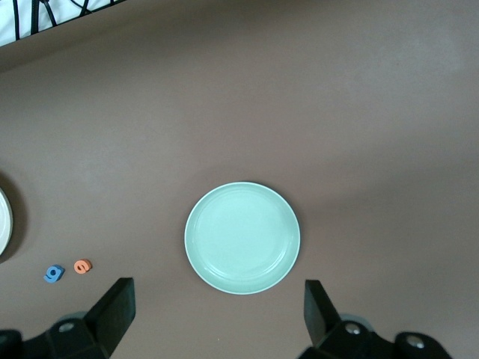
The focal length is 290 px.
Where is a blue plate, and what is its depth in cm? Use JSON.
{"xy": [242, 232], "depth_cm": 51.6}
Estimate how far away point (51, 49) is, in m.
0.494
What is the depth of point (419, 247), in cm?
51.6
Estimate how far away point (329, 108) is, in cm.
49.6
